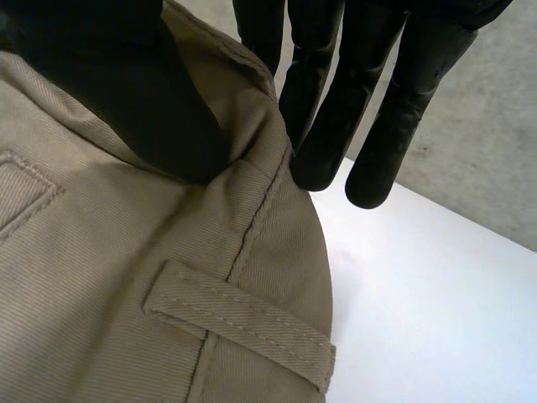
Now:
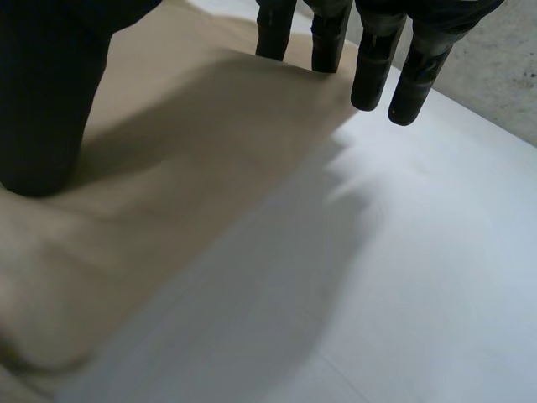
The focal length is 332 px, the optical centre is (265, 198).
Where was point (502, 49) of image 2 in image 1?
[441, 140]
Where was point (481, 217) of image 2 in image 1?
[458, 304]
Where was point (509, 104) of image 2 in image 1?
[458, 184]
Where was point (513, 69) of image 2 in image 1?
[453, 156]
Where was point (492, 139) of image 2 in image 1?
[451, 219]
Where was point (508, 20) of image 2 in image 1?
[441, 119]
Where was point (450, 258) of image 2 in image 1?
[441, 355]
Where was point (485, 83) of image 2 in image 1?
[434, 168]
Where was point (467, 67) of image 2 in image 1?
[417, 156]
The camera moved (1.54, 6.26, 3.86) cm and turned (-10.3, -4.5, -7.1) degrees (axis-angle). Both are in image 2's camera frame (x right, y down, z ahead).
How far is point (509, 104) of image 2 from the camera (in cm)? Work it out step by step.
Same point in image 1: (458, 184)
Lens distortion: small
With the camera's turn undone = (458, 184) rotated by (10.3, 4.5, 7.1) degrees = (503, 149)
Parallax in y = 149 - 104 = 45 px
Pixels from centre = 149 - 198 = -49 px
Depth = (focal length * move down - pixels from centre * move ahead) / parallax = (332 * 6.26 - (-49) * 3.86) / 45 = (2078.32 - (-189.14)) / 45 = 2267.46 / 45 = 50.4 cm
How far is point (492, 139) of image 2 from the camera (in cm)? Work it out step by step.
Same point in image 1: (451, 219)
Lens distortion: small
With the camera's turn undone = (451, 219) rotated by (10.3, 4.5, 7.1) degrees = (486, 185)
Parallax in y = 185 - 139 = 46 px
Pixels from centre = 185 - 198 = -13 px
Depth = (focal length * move down - pixels from centre * move ahead) / parallax = (332 * 6.26 - (-13) * 3.86) / 46 = (2078.32 - (-50.18)) / 46 = 2128.5 / 46 = 46.3 cm
